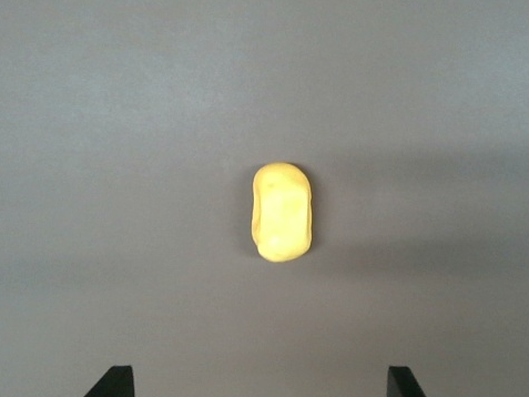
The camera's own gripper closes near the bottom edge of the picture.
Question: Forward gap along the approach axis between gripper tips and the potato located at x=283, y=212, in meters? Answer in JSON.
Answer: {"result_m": 0.208}

